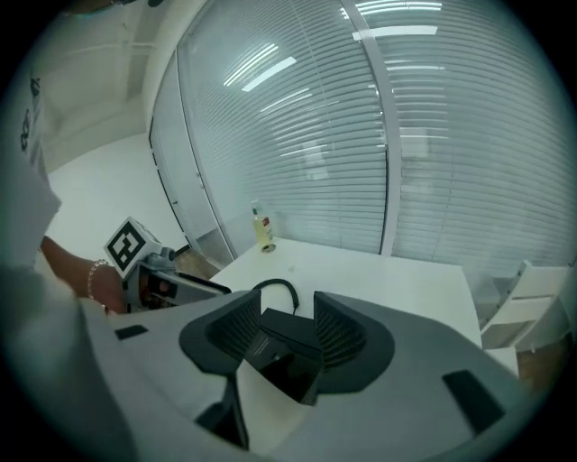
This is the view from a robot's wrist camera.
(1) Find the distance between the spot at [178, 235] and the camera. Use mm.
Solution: Around 2262 mm
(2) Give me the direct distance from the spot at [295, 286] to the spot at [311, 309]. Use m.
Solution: Around 0.089 m
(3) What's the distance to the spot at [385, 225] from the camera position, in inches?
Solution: Around 14.1 in
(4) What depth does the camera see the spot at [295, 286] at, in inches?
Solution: Around 14.7 in
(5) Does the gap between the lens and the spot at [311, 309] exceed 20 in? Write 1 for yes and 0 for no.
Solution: 0
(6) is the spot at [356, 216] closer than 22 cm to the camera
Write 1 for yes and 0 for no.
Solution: 0
